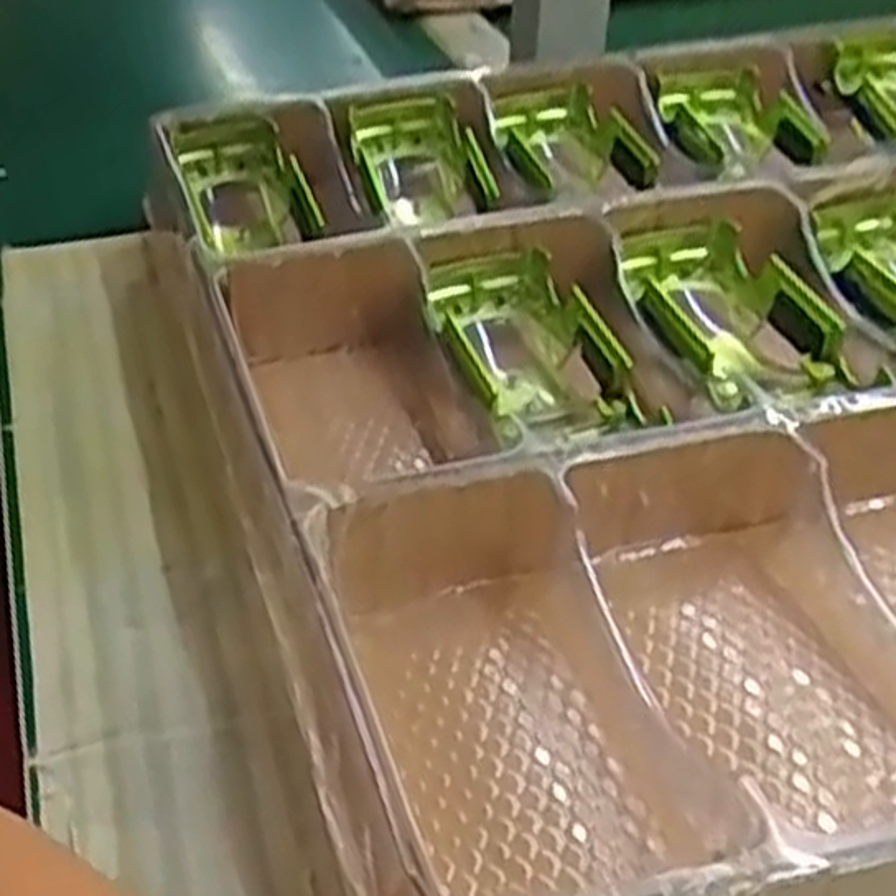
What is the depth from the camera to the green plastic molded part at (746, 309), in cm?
47.6
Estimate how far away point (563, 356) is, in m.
0.45
